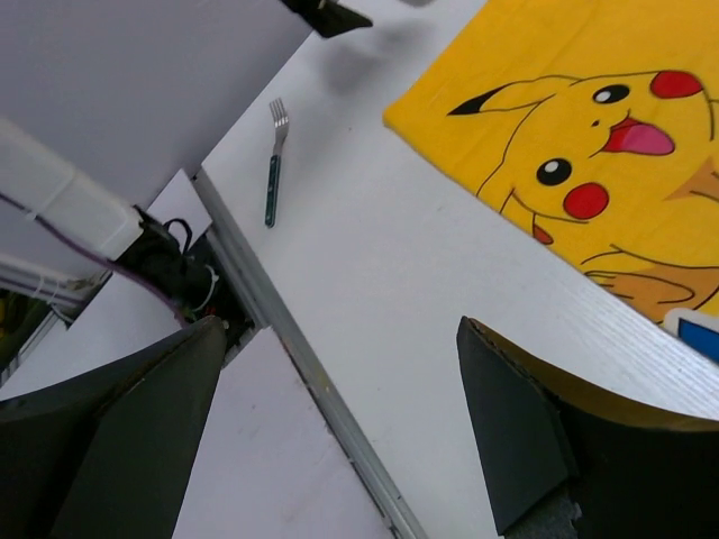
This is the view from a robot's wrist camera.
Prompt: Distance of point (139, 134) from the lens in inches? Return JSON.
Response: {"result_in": 28.9}

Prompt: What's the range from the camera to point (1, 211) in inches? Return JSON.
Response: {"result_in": 27.0}

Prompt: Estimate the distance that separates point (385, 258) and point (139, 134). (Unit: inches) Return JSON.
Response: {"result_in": 20.6}

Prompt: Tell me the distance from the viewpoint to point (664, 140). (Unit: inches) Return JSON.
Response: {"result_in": 14.0}

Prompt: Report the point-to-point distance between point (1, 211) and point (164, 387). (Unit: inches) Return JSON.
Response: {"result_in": 31.2}

